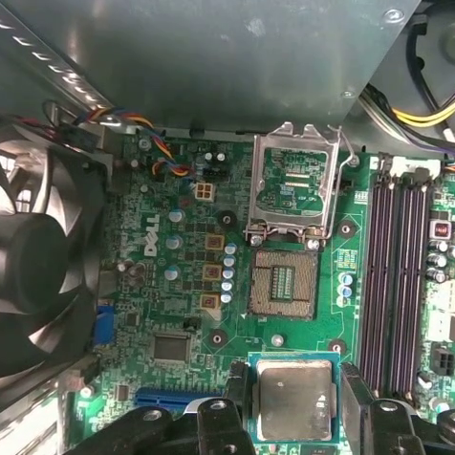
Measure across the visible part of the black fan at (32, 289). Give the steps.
True size ≈ 9.3 cm
Opposite edges: (32, 127), (32, 386)
Size in pixels = 386 - 127 = 259 px
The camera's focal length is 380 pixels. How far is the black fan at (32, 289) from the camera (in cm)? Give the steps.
Distance from the camera = focal length · true size / size in pixels = 380 · 9.3 / 259 = 13.6 cm
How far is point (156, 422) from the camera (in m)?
0.099
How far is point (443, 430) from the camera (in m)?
0.102
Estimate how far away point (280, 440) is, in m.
0.152
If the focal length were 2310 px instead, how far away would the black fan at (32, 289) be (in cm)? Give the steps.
Distance from the camera = focal length · true size / size in pixels = 2310 · 9.3 / 259 = 82.9 cm
